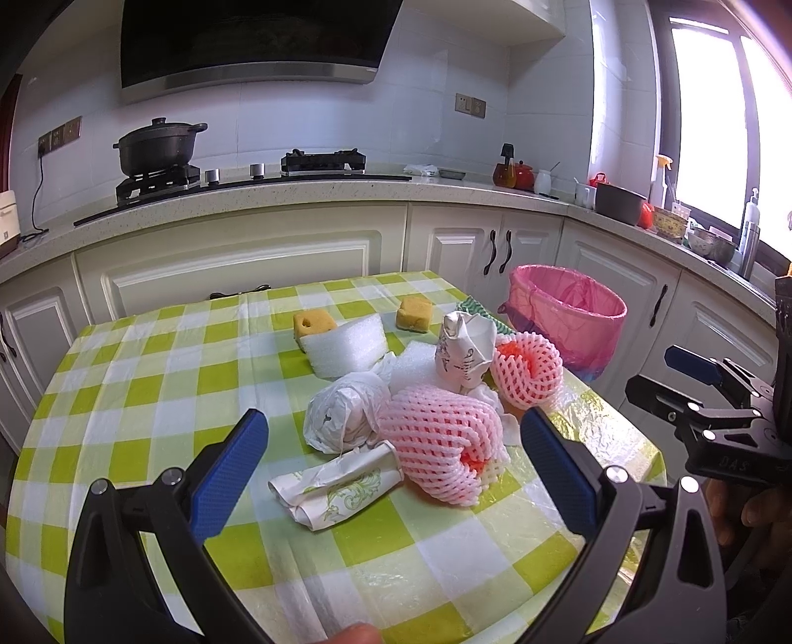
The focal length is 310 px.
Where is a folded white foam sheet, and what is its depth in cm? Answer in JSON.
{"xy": [346, 347], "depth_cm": 33.5}
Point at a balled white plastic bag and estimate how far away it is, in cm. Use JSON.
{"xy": [343, 413], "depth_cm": 22.9}
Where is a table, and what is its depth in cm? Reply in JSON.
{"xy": [148, 376], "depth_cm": 31.2}
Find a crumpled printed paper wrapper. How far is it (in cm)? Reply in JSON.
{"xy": [336, 487], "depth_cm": 20.2}
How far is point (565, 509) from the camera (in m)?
0.072
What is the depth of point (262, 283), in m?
0.574
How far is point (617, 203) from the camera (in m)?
0.684
